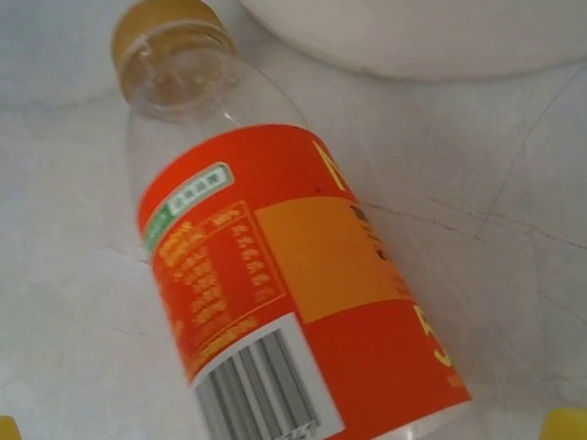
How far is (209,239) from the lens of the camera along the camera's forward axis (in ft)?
0.370

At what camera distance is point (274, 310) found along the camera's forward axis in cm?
10.2

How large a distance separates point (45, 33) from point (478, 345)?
0.759ft

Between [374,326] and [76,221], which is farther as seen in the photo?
[76,221]

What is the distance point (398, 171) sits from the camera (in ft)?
0.540

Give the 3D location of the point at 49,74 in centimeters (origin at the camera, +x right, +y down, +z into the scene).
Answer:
(-11.2, -6.7, 23.5)

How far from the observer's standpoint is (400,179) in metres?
0.164

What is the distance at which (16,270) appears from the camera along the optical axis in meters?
0.214

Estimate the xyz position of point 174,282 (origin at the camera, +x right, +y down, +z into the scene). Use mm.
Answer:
(-27, 14, 118)

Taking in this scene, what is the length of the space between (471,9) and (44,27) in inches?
8.05

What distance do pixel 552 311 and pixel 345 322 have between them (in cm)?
7.1

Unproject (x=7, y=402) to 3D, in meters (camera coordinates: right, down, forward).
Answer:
(-0.115, 0.073, 0.199)

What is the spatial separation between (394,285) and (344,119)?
0.080 m

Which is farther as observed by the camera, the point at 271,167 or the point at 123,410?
the point at 123,410

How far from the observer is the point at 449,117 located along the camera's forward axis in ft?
0.535

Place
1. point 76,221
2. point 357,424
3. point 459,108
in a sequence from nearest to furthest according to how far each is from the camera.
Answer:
point 357,424 < point 459,108 < point 76,221

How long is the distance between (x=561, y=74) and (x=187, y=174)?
112 millimetres

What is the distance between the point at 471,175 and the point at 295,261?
7.5cm

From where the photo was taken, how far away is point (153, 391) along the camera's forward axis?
0.177 metres

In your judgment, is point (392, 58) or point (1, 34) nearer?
point (392, 58)

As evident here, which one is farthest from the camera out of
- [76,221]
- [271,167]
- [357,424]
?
[76,221]

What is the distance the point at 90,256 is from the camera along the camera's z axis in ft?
0.660

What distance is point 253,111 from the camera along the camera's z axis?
0.133 m
